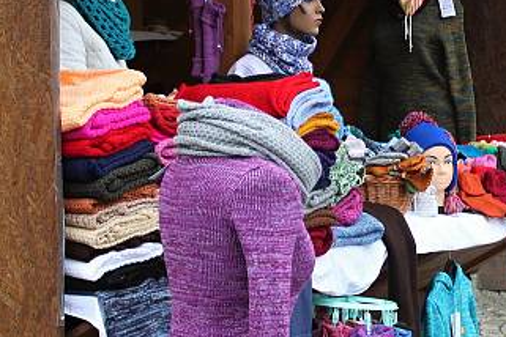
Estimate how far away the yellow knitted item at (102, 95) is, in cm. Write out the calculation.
Edges: (58, 96), (143, 96)
Actual span ≈ 20.9 cm
Apparent span = 143 - 58 = 85 px
Focal length ≈ 1340 px
Distance from the camera = focal length × actual span / apparent span = 1340 × 20.9 / 85 = 329.5 cm
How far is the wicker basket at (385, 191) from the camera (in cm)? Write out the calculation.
Edges: (364, 184), (411, 199)
Actual span ≈ 17.5 cm
Apparent span = √((411 - 364)² + (199 - 184)²) = 49 px
Distance from the camera = focal length × actual span / apparent span = 1340 × 17.5 / 49 = 478.6 cm
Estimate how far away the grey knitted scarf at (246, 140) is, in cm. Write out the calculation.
Edges: (177, 119), (322, 168)
Actual span ≈ 33.5 cm
Apparent span = √((322 - 177)² + (168 - 119)²) = 153 px
Distance from the camera = focal length × actual span / apparent span = 1340 × 33.5 / 153 = 293.4 cm
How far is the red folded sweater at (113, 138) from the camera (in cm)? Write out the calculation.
Edges: (61, 145), (152, 138)
Actual span ≈ 22.0 cm
Apparent span = √((152 - 61)² + (145 - 138)²) = 91 px
Distance from the camera = focal length × actual span / apparent span = 1340 × 22.0 / 91 = 324.0 cm
